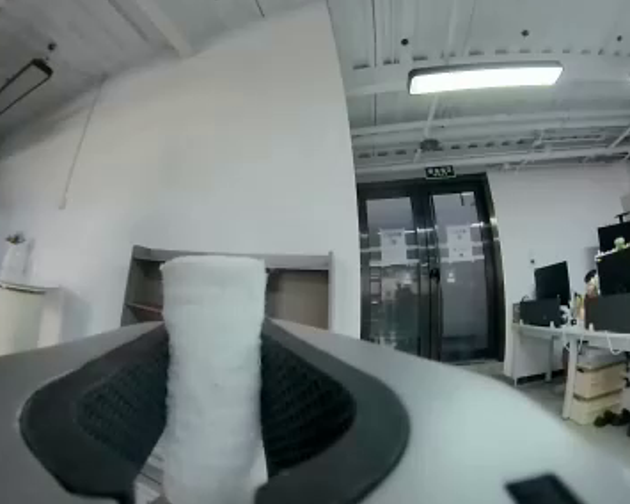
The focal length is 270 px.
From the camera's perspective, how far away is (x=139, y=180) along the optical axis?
1252 millimetres

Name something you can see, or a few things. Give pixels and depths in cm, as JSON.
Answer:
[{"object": "roll", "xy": [210, 385], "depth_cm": 9.7}]

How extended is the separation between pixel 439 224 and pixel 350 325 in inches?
130.77

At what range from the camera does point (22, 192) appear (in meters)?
1.46

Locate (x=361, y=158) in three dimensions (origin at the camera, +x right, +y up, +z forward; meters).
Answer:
(0.653, 1.198, 3.540)

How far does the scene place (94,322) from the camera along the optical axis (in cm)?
114.5

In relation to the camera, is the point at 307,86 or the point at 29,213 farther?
the point at 29,213

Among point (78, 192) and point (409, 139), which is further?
point (409, 139)

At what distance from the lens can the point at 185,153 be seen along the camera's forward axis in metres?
1.23

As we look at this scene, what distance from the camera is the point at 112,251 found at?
3.943ft

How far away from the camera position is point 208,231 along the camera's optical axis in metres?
1.15

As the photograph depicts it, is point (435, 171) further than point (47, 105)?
Yes

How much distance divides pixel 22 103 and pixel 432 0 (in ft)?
13.25

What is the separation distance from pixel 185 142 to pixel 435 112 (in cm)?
246.0

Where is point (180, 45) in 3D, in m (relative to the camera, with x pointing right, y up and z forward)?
(-0.802, 1.350, 1.255)

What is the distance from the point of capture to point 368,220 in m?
4.01

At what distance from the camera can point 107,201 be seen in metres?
1.27

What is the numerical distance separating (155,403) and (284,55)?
162.3 cm
